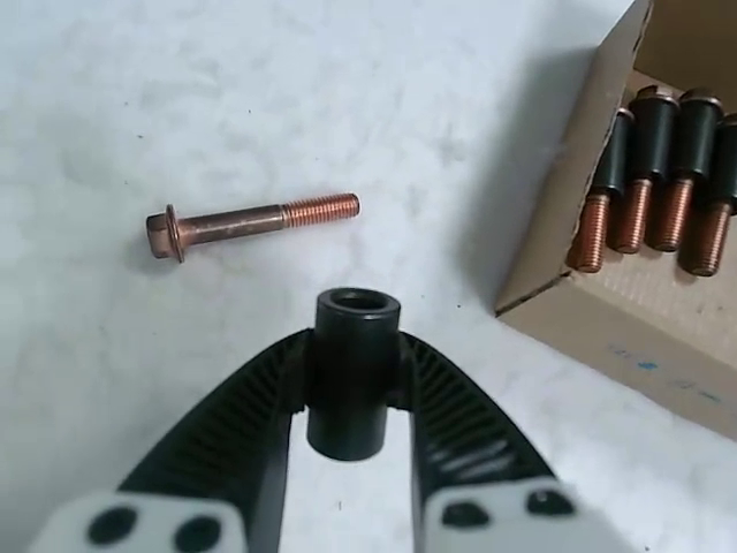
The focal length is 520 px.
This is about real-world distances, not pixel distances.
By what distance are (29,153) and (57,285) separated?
0.177 ft

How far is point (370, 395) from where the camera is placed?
0.123 m

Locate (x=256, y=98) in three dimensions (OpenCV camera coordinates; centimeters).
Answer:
(-5.0, -7.3, 21.3)

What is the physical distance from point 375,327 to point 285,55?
15.3 centimetres

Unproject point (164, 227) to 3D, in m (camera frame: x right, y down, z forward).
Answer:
(-0.071, -0.016, 0.173)

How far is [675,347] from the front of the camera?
0.148 meters

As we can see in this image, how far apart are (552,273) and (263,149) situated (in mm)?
121

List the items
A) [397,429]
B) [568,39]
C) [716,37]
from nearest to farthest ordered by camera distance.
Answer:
[397,429] → [716,37] → [568,39]

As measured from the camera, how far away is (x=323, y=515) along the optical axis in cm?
16.4

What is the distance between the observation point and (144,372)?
171 mm

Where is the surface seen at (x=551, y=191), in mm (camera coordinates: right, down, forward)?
(67, -33, 202)

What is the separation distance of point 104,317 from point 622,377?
180mm

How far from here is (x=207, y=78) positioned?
0.701 ft

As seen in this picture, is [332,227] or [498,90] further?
[498,90]

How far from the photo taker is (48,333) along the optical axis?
6.74 inches

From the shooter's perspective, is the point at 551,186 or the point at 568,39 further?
the point at 568,39

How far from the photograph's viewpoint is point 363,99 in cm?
22.0

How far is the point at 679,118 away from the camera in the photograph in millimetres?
204

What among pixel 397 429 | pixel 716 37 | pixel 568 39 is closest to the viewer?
pixel 397 429

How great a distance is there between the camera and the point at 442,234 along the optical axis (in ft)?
0.667

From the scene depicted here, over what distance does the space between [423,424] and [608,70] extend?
173 millimetres

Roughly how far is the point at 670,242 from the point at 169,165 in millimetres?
192

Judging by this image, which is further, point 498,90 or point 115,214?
point 498,90
